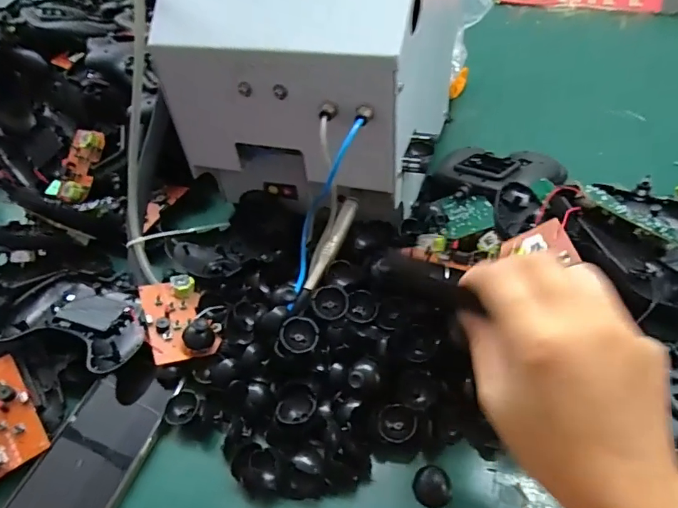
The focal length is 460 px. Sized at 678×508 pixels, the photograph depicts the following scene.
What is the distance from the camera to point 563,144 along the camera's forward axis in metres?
0.622

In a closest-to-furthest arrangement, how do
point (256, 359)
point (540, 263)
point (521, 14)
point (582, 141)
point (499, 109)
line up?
1. point (540, 263)
2. point (256, 359)
3. point (582, 141)
4. point (499, 109)
5. point (521, 14)

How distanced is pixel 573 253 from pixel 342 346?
0.176 meters

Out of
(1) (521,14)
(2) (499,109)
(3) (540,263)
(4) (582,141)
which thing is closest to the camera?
(3) (540,263)

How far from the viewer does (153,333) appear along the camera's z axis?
15.41 inches

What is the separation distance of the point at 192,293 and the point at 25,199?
22.6 centimetres

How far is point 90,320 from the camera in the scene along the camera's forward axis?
412 millimetres

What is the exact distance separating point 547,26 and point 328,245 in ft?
2.379

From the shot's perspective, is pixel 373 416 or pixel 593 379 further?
pixel 373 416

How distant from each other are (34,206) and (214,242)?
205 millimetres

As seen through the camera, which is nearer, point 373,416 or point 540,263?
point 540,263

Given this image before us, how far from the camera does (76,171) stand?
57.7cm

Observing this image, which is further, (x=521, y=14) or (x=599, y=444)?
(x=521, y=14)

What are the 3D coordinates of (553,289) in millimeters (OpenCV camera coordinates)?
(99, 16, 217)

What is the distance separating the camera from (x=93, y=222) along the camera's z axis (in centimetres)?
51.8

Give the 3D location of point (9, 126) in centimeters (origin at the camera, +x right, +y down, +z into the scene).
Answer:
(-49.0, -19.0, 67.7)

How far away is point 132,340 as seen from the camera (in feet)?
1.325

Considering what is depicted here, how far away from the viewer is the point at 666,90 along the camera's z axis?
670 mm

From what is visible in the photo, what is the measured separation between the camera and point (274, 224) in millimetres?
492

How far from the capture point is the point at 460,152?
1.803ft

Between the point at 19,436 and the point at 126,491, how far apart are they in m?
0.101

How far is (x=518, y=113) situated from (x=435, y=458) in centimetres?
53.4

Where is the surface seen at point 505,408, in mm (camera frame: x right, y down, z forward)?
(75, 70, 212)
